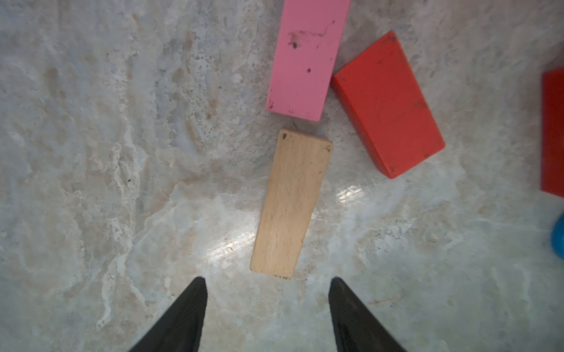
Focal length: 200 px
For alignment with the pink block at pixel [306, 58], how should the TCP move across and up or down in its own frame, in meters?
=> 0.017 m to the right / 0.093 m up.
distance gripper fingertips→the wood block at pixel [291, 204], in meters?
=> ~0.045 m.
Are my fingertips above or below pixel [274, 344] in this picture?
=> Above.
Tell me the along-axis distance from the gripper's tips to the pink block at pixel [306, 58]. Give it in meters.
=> ~0.048 m.
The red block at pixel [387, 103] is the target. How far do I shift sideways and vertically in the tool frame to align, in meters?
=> 0.058 m to the right / 0.074 m up.
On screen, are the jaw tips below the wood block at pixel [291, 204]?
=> Yes.
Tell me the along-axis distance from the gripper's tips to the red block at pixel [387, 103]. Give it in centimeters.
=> ~4.1 cm.
